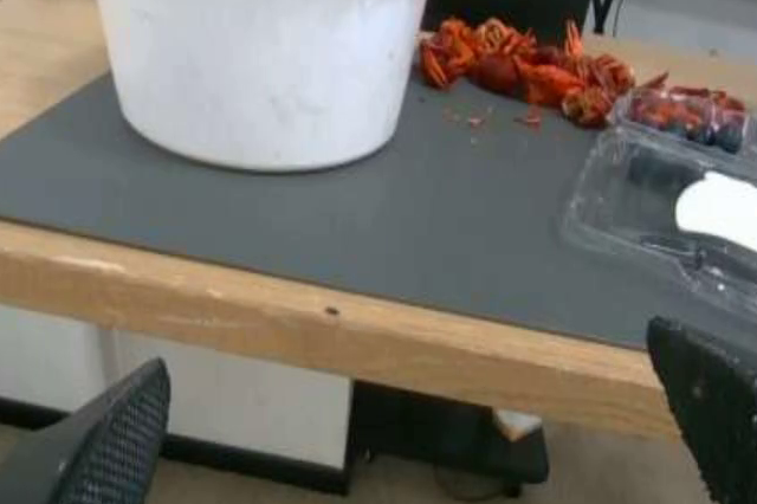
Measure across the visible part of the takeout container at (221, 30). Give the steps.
Real size ≈ 17.9 cm
Opposite edges: (100, 10), (410, 62)
Apparent size = √((410 - 100)² + (62 - 10)²) = 314 px
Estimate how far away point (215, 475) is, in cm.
119.9
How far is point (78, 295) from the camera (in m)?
0.248
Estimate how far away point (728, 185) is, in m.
0.318
